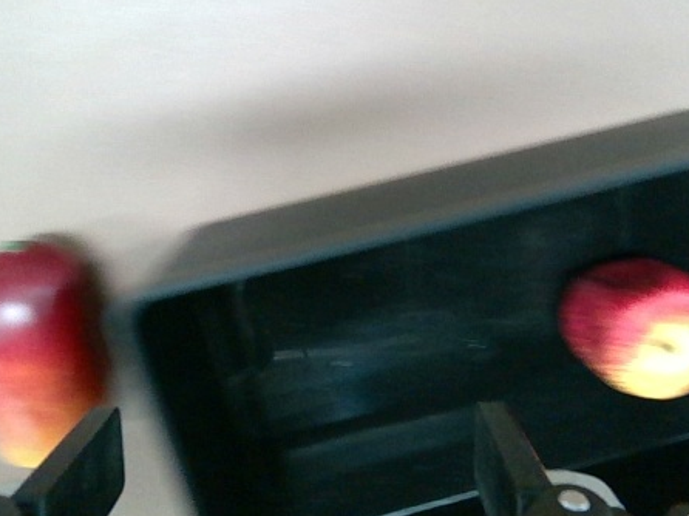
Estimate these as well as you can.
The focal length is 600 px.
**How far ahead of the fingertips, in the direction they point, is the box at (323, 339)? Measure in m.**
Approx. 0.180 m.

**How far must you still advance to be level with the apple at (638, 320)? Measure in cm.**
Roughly 13.0 cm ahead of the tips.

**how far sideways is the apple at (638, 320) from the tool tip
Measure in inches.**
It comes to 6.2 in to the right.

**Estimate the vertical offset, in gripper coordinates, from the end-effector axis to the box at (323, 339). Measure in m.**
It's 0.039 m down in the gripper's frame.

